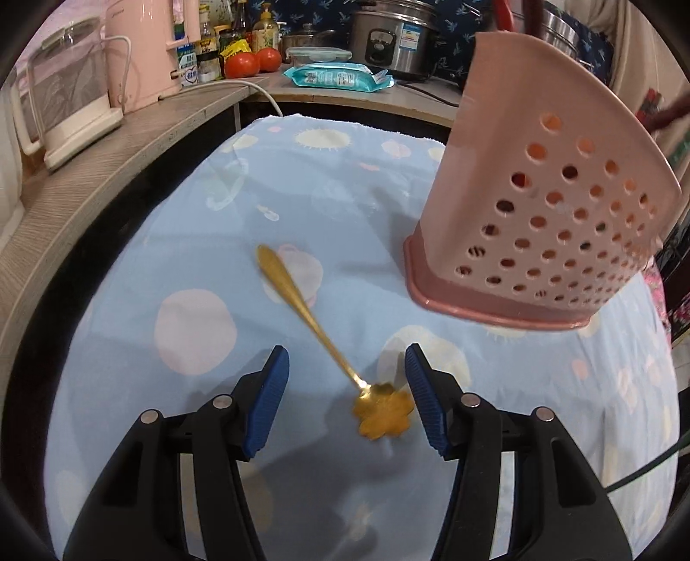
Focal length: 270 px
### Let me check the distance from pixel (202, 372) to pixel (248, 400). Measure in inches.
1.9 in

### distance from camera to pixel (355, 335)? Measure in inches.
5.1 in

### Is pixel (443, 226) or pixel (248, 400) the nearer one?
pixel (248, 400)

### I want to know how far pixel (460, 71) is from the camera. Measure in inches.
27.0 in

### Between pixel (406, 228) and pixel (202, 372), what's closest to the camera?
pixel (202, 372)

### Let me check the distance from pixel (149, 239) to pixel (460, 71). Measure in inches.
42.3 in

### I want to know how far pixel (443, 226) is from pixel (406, 228). Measure in inches.
2.6 in

### I want to know how far pixel (149, 239) is from the camera. Measure in inches.
5.9 in

